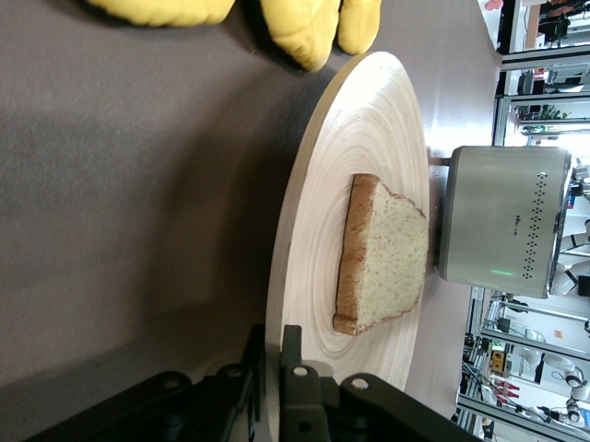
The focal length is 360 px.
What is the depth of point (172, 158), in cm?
15.1
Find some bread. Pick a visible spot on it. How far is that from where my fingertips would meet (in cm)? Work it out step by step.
Where the fingertips would meet: pixel (275, 359), depth: about 16.4 cm
Bread: pixel (385, 229), depth: about 28.7 cm
Forward = object depth - fingertip depth = 28.7 - 16.4 = 12.3 cm
Right of the fingertips: about 8.1 cm
Down from the fingertips: about -5.8 cm
Total distance = sqrt(forward^2 + right^2 + down^2) = sqrt(12.3^2 + 8.1^2 + (-5.8)^2) = 15.8 cm
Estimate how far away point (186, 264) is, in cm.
16.4
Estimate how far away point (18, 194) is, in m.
0.107
